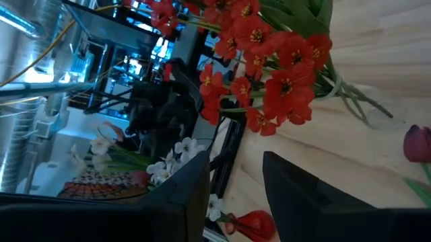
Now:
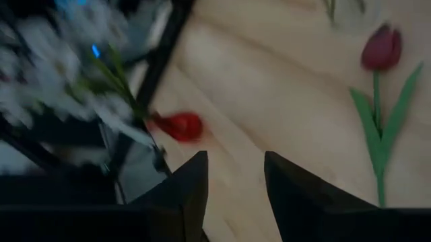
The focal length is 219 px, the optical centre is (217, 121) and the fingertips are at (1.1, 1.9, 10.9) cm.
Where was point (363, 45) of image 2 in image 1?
[402, 141]
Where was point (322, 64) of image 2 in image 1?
[371, 160]
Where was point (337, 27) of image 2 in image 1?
[373, 130]
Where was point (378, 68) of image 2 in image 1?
[423, 160]
